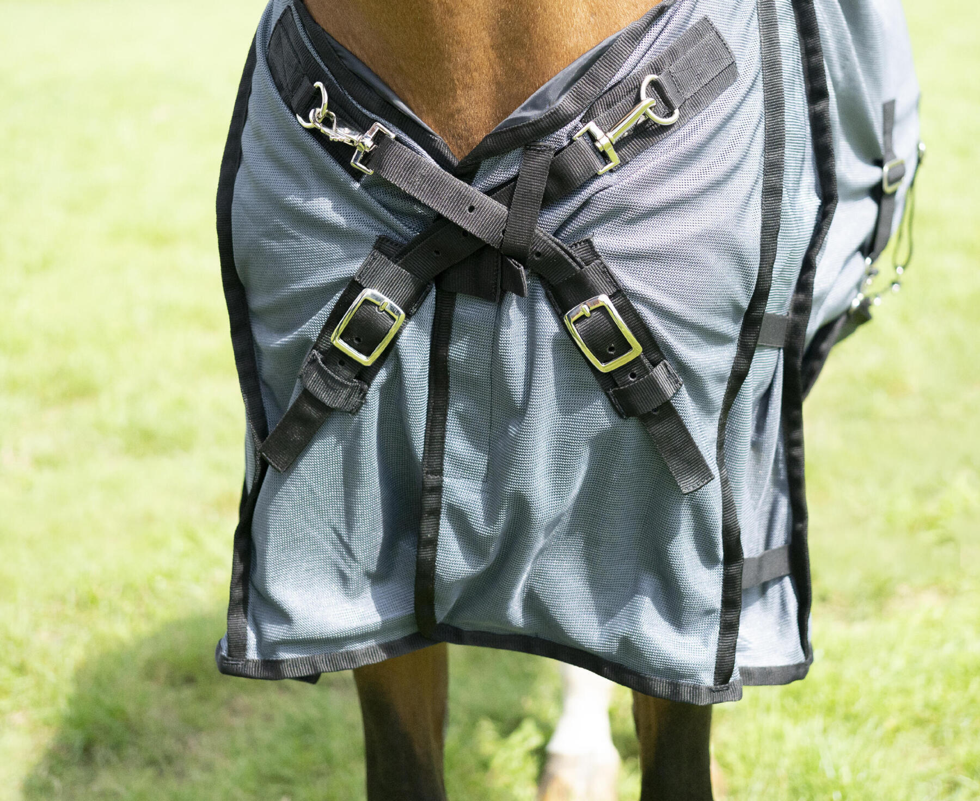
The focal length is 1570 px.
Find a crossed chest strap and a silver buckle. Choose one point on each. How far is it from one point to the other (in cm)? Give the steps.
Crossed chest strap: at (509, 253), depth ≈ 122.3 cm
Silver buckle: at (625, 125), depth ≈ 120.6 cm
Offset in the image plane ≈ 13.0 cm
Depth offset = 122.3 − 120.6 = 1.7 cm
Total distance = √(offset in the image plane² + depth offset²) = √(13.0² + 1.7²) = 13.1 cm
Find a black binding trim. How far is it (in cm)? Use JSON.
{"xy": [240, 362], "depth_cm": 135.8}
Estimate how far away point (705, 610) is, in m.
1.30
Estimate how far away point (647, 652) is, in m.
1.30
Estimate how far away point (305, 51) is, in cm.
127.3
